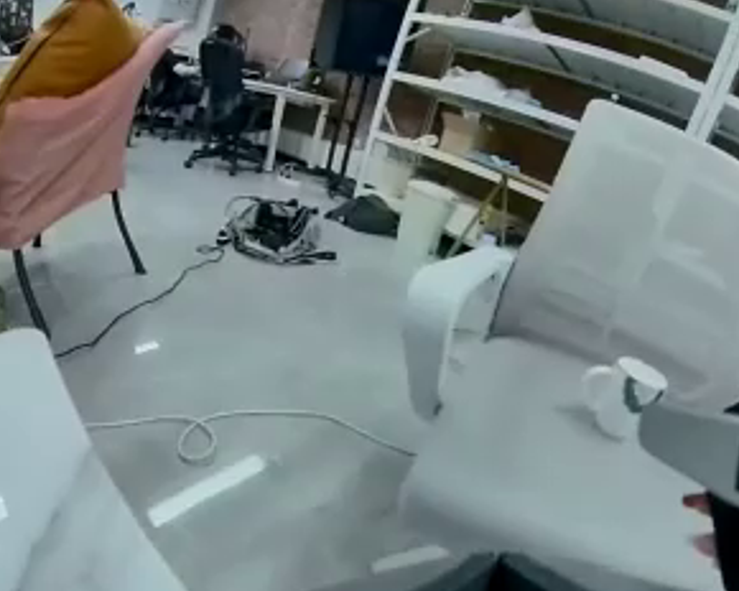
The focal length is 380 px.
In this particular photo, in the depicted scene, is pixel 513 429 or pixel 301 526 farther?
pixel 301 526

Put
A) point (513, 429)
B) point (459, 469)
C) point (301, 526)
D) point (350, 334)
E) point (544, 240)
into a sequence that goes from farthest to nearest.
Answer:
point (350, 334) → point (301, 526) → point (544, 240) → point (513, 429) → point (459, 469)

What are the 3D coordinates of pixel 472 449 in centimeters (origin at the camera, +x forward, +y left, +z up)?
(36.6, -10.1, -15.9)

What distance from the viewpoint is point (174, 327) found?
45.98 inches

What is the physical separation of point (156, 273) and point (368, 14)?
8.869 ft

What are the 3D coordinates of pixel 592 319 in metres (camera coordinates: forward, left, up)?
(0.570, -0.369, -0.032)

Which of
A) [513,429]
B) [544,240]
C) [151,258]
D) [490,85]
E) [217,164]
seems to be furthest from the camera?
[217,164]

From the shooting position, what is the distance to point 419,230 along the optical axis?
2.32m

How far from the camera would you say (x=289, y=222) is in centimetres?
196.1

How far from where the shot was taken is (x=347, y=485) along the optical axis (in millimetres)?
749

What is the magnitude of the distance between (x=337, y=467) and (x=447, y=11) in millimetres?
3413

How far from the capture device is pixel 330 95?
12.106 ft

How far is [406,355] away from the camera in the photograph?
16.98 inches

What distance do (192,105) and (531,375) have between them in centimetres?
501.0

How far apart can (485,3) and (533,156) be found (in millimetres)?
1346

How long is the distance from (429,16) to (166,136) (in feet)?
11.10

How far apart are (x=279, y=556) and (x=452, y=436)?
1.435ft

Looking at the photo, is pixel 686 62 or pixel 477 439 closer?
pixel 477 439

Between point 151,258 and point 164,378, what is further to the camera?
point 151,258

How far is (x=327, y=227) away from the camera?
2.39 metres

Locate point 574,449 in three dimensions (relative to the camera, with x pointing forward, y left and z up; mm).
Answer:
(379, -234, -180)

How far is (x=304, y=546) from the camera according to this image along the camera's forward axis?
610mm

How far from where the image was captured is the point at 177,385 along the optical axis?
0.94m
